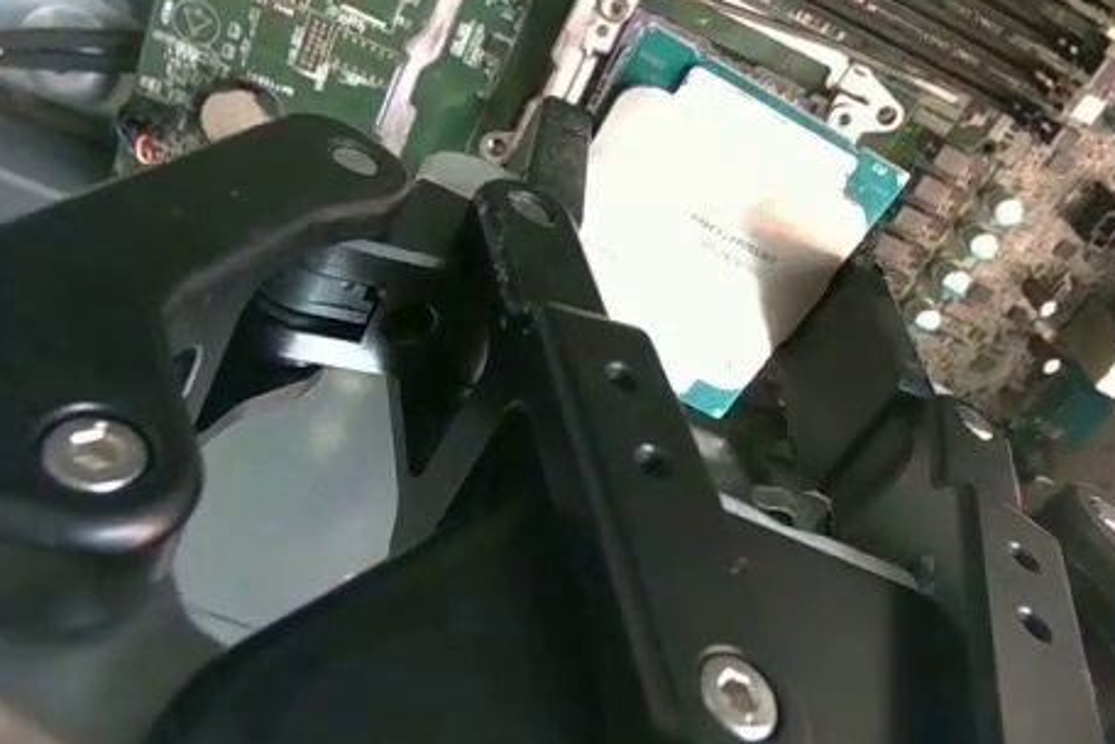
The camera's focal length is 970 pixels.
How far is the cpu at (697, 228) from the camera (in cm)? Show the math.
Physical span ≈ 4.2 cm
Endpoints: (588, 163), (816, 300)
Apparent span = √((816 − 588)² + (300 − 163)²) = 266 px
Distance = focal length × physical span ÷ apparent span = 970 × 4.2 ÷ 266 = 15.3 cm
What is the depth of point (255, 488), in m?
0.228
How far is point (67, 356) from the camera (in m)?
0.066
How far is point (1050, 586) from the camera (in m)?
0.091
